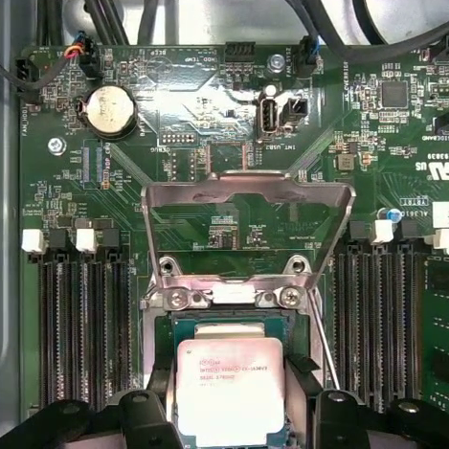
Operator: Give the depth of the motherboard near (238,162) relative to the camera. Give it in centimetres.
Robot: 16.3 centimetres
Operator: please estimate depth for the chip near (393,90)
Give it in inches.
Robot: 6.5 inches
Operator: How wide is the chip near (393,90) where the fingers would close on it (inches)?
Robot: 0.4 inches
